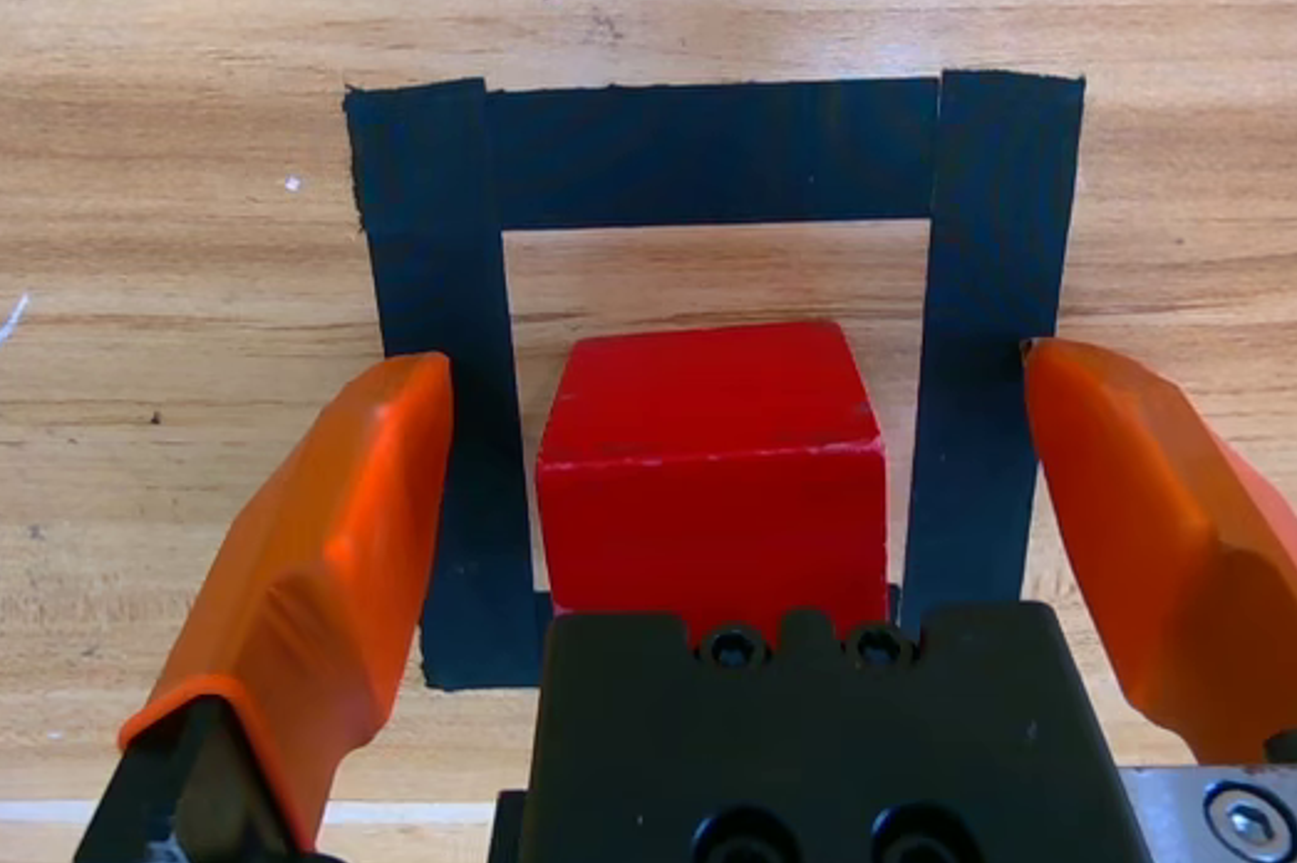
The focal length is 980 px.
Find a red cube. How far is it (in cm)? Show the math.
Location: (712, 460)
Opposite edges: (540, 498), (884, 473)
Size in the image = √((884 - 540)² + (498 - 473)²) = 345 px
Physical size ≈ 3.8 cm
Depth = focal length × physical size / size in the image = 980 × 3.8 / 345 = 10.8 cm
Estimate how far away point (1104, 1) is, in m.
0.130
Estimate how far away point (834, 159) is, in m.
0.139
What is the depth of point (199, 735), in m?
0.077
